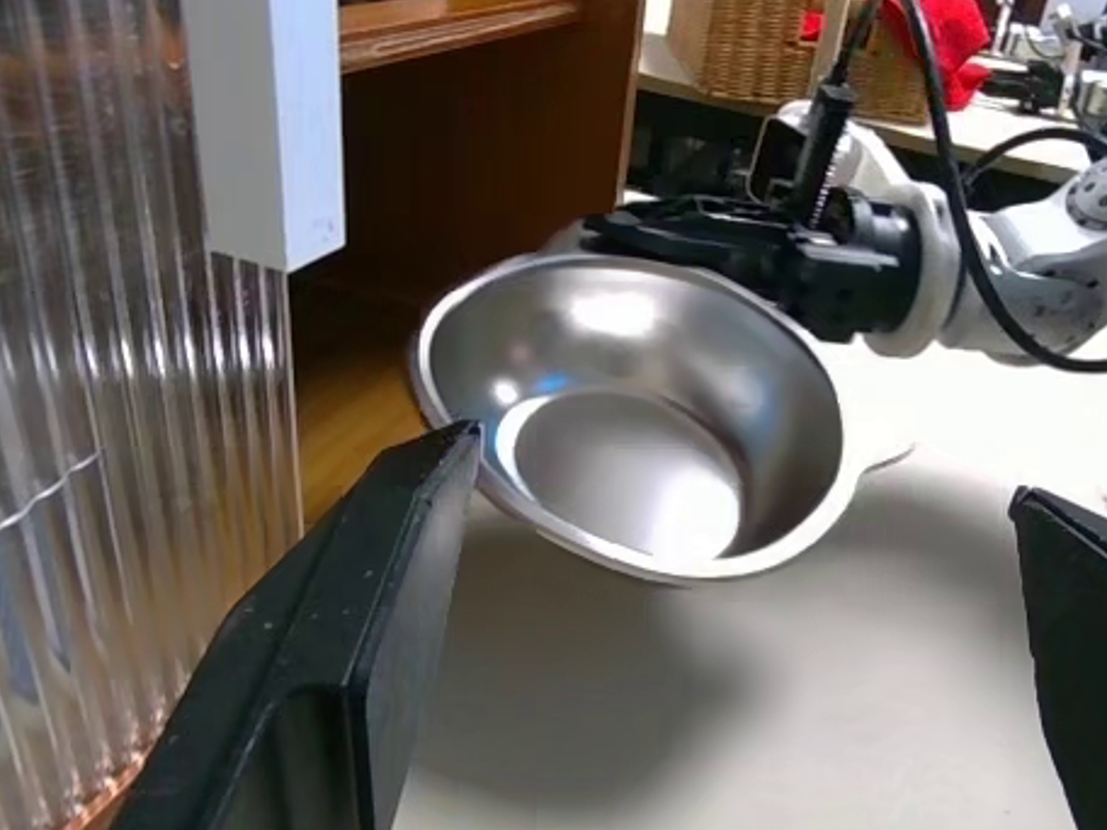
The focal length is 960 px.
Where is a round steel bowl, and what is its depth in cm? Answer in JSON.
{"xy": [661, 418], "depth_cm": 33.4}
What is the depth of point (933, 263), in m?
0.362
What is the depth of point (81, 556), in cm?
19.0
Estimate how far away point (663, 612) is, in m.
0.345
